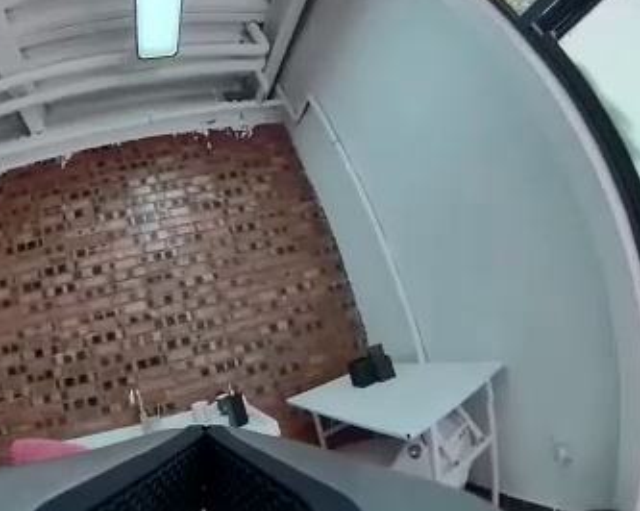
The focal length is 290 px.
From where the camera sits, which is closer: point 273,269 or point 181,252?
point 181,252

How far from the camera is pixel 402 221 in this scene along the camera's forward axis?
145.7cm

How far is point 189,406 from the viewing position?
1.215m

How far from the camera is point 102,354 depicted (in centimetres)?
107.5

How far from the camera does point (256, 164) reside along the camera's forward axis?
1846mm

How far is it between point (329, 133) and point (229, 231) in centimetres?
81.0

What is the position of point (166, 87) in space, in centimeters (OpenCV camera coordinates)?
(-97.4, -121.7, 170.6)

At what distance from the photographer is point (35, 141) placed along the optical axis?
1.067m

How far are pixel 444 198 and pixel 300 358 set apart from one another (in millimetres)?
1059

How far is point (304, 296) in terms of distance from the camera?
171.3 cm

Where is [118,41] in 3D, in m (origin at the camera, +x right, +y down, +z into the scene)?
(-1.043, -1.318, 1.233)

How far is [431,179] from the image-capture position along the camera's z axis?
50.41 inches

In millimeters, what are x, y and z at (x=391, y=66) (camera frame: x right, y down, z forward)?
(360, -829, 1258)

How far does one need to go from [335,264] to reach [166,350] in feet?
3.720

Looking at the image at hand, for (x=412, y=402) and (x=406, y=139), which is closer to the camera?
(x=412, y=402)

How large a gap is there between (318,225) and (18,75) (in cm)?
190.5

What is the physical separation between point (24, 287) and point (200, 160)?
127.4 cm

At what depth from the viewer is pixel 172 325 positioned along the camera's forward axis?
1294 mm

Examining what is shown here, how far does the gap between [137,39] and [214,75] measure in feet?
3.093

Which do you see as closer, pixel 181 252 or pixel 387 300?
pixel 181 252

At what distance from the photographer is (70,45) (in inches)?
41.43
